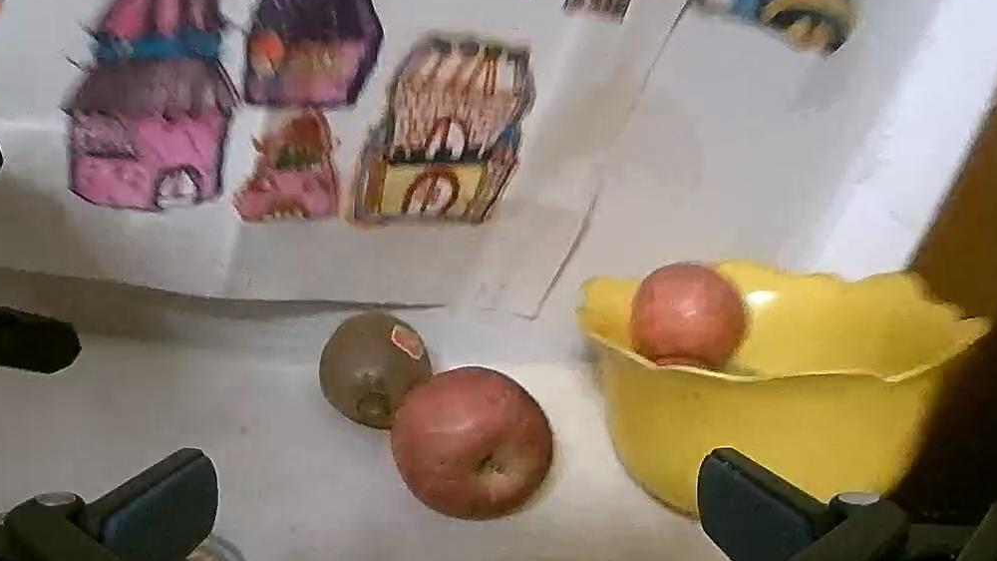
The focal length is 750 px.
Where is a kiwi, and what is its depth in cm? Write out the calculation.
Location: (371, 367)
Endpoints: (336, 411), (407, 324)
Apparent size = √((407 − 336)² + (411 − 324)²) = 112 px
Actual size ≈ 5.6 cm
Distance from the camera = focal length × actual size / apparent size = 750 × 5.6 / 112 = 37.5 cm
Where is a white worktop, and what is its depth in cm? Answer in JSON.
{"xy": [269, 427], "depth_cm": 34.8}
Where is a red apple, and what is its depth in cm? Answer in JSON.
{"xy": [472, 442], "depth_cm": 30.8}
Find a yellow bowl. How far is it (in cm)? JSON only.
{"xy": [779, 415], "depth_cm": 28.6}
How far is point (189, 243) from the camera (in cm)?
34.2
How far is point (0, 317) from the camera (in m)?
0.18
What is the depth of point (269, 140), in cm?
32.4
